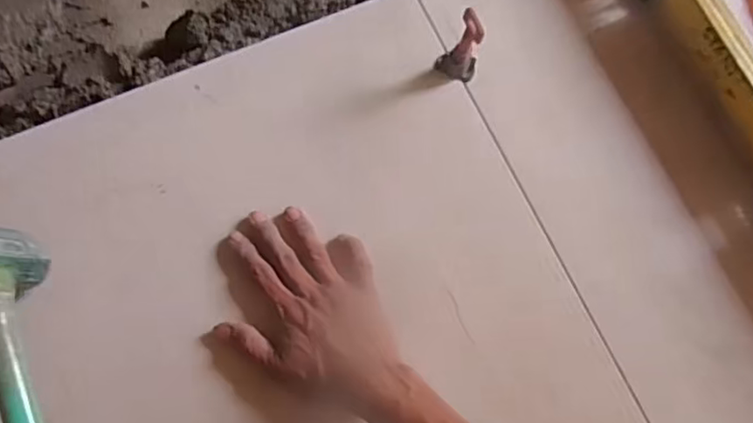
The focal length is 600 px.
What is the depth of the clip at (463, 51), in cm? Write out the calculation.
Opposite edges: (475, 11), (439, 73)
True size: about 5.9 cm
Apparent size = sqrt((475 - 439)^2 + (73 - 11)^2) = 72 px
Distance = focal length * true size / apparent size = 600 * 5.9 / 72 = 49.2 cm
